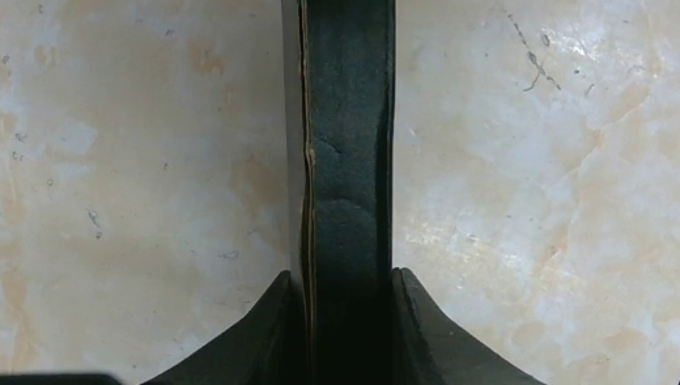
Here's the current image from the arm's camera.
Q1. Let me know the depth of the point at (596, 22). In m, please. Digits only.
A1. 0.204

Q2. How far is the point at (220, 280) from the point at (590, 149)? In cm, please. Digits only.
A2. 14.5

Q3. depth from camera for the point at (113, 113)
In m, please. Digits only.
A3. 0.208

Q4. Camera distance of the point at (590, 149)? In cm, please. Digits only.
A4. 20.7

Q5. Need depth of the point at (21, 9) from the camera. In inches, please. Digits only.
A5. 8.1

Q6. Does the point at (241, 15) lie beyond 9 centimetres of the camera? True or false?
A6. true

